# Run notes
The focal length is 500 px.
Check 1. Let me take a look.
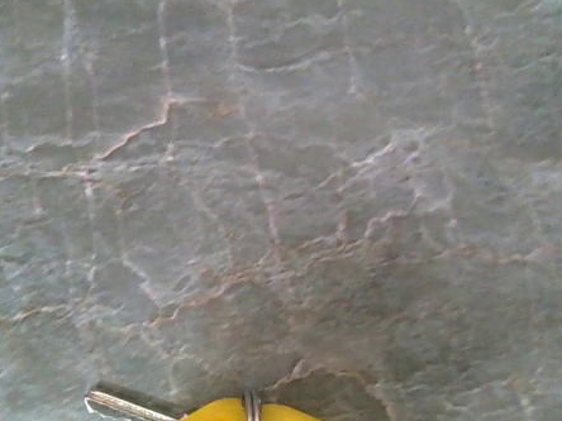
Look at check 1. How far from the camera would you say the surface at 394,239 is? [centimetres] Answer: 9.5cm
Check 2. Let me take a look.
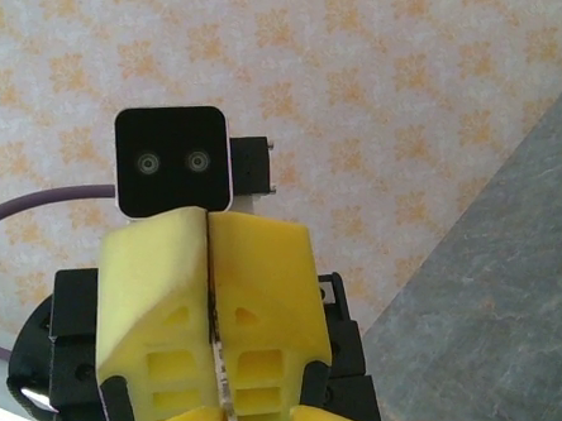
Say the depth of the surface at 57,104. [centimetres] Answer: 66.7cm
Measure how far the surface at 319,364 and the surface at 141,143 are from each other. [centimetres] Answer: 11.2cm
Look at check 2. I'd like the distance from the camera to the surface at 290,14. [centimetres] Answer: 68.0cm
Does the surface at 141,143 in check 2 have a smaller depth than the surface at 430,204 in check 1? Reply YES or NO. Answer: NO
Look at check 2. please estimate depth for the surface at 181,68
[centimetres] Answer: 67.6cm
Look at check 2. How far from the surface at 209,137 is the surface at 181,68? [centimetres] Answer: 52.9cm
